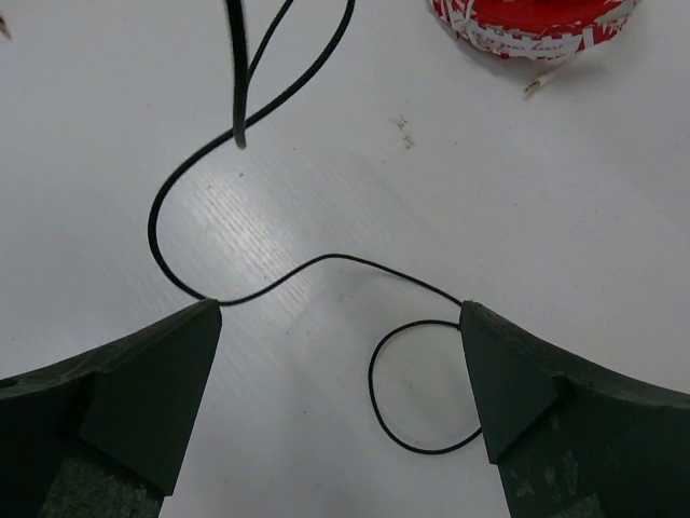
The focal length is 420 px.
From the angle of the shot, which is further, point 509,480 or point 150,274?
point 150,274

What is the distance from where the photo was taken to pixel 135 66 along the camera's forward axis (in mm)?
303

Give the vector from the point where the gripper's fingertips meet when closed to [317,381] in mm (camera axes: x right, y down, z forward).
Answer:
(-16, 56, 103)

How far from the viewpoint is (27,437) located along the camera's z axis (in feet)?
0.21

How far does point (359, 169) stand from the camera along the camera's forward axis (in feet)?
0.93

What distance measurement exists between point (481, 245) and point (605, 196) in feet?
0.30

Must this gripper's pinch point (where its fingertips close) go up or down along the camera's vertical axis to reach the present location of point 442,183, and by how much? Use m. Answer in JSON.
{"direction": "up", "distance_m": 0.067}

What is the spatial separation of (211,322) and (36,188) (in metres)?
0.23

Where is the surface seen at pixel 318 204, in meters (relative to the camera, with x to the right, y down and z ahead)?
(-0.024, -0.034, 0.279)

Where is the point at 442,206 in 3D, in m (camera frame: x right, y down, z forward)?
(0.058, -0.032, 0.278)

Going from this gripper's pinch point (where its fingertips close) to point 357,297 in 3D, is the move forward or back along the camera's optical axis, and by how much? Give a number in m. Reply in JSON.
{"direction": "forward", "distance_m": 0.115}

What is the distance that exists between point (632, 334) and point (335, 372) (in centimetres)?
18.4

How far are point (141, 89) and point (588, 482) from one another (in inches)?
13.27

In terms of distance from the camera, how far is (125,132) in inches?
11.46

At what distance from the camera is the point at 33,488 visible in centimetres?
6.7

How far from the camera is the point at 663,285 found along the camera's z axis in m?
0.27

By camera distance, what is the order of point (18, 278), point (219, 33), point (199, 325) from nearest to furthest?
point (199, 325) < point (18, 278) < point (219, 33)

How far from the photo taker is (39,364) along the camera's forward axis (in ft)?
0.83

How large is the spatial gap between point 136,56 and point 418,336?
0.28m

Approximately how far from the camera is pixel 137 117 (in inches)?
11.57

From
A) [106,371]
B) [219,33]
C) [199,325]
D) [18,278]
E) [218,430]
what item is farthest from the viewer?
[219,33]

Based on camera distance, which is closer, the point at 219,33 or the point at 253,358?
the point at 253,358

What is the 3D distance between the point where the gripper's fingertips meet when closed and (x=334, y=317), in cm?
11.4

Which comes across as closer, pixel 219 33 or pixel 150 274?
pixel 150 274

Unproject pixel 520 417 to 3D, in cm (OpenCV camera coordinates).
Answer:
(3.8, 3.7, 9.6)

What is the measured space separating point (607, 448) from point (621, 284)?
24.2 centimetres

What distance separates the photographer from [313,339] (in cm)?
25.8
